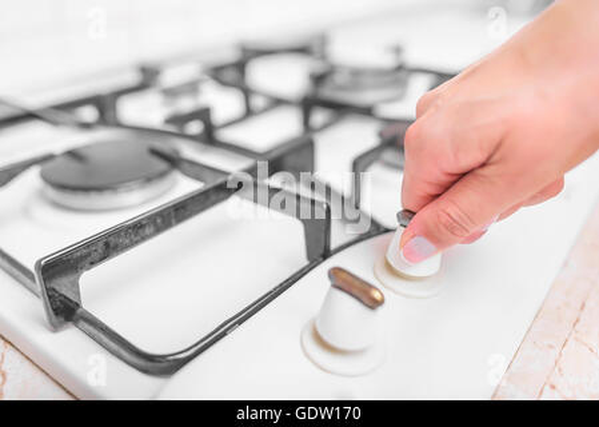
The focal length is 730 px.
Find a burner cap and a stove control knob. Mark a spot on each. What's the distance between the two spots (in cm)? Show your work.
Burner cap: at (107, 176), depth ≈ 49.8 cm
Stove control knob: at (346, 327), depth ≈ 35.1 cm
Gap across the image ≈ 17.2 cm
Depth gap = 49.8 - 35.1 = 14.7 cm
Distance = sqrt(gap across the image^2 + depth gap^2) = sqrt(17.2^2 + 14.7^2) = 22.6 cm
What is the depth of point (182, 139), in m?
0.611
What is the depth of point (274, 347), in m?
0.368
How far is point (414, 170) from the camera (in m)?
0.406
